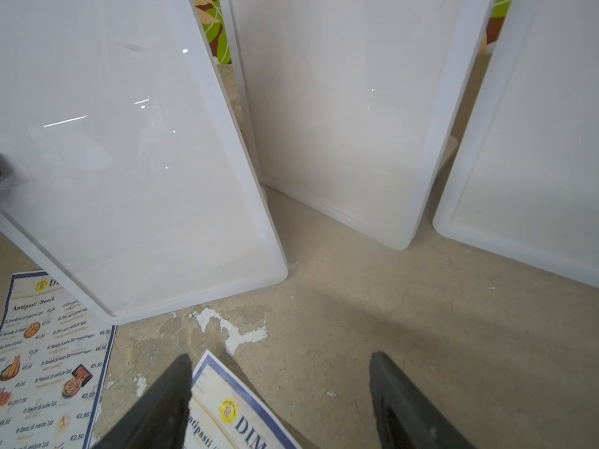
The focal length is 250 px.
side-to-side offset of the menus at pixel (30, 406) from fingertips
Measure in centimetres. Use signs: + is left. 20.3
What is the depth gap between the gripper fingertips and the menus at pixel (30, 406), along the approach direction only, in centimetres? 5.7
